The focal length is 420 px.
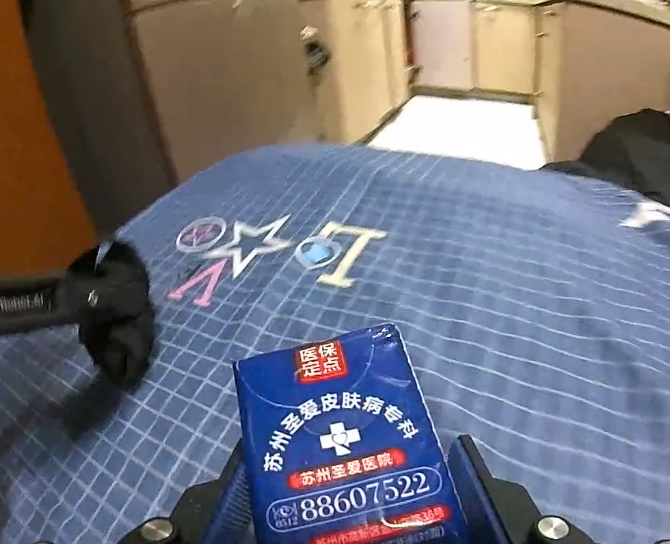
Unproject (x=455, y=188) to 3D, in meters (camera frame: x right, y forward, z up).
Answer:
(0.097, 0.332, 0.071)

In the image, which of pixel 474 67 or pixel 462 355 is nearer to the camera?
pixel 462 355

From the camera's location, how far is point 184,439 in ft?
0.572

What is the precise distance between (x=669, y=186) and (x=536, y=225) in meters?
0.898

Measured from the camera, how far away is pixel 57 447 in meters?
0.176

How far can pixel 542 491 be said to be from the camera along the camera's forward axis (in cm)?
13.0

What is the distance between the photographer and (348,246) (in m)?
0.283

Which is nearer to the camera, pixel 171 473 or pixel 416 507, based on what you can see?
pixel 416 507

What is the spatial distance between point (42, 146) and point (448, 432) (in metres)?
0.977

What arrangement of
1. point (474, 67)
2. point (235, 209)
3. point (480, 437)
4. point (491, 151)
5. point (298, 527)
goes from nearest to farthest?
1. point (298, 527)
2. point (480, 437)
3. point (235, 209)
4. point (491, 151)
5. point (474, 67)

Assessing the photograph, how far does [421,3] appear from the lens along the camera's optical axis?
8.226ft

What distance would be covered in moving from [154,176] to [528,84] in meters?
2.664

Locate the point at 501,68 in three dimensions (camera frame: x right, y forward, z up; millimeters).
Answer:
(1129, 2570, 1497)

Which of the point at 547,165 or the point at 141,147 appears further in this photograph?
the point at 547,165

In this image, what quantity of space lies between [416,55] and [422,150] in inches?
52.73

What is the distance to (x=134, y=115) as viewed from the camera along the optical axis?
2.554 ft

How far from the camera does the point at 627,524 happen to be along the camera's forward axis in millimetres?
109

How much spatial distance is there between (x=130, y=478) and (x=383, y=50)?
2327mm

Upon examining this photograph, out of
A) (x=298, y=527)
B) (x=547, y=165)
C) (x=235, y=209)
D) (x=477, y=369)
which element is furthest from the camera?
(x=547, y=165)

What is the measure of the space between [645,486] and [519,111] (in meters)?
2.826

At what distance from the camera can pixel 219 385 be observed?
0.198 meters

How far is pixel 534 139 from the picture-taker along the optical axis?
2.004m

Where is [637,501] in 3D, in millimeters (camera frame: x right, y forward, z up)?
(121, 115, -85)
